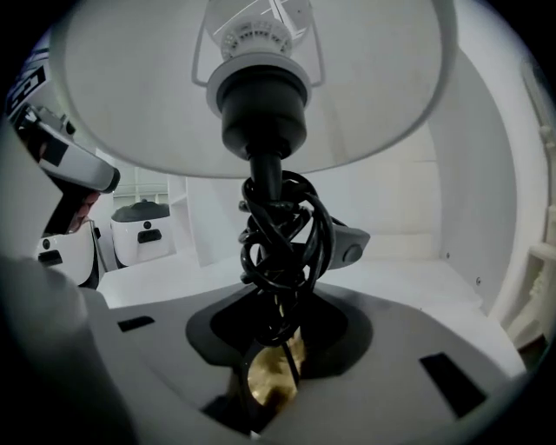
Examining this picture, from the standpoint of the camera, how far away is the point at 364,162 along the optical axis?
343mm

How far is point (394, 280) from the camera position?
0.26m

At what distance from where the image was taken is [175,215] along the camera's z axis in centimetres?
57.4

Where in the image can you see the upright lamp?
[263,104]

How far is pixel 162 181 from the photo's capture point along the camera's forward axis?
13.679 ft

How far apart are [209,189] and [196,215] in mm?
113

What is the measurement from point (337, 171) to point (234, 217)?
0.45 metres

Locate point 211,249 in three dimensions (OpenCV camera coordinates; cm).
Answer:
(-26.4, 11.6, 47.0)

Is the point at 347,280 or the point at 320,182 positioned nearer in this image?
the point at 347,280

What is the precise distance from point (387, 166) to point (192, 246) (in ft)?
3.03

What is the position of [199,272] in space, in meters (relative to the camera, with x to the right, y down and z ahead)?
(-0.282, 0.187, 0.402)

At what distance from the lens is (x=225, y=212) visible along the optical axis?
0.53 metres

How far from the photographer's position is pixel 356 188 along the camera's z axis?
0.37 metres

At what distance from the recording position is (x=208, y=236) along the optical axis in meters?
0.46

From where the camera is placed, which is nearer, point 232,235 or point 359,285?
point 359,285

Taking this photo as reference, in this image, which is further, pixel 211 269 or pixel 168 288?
pixel 211 269

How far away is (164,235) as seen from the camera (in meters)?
0.81

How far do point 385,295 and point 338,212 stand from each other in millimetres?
272
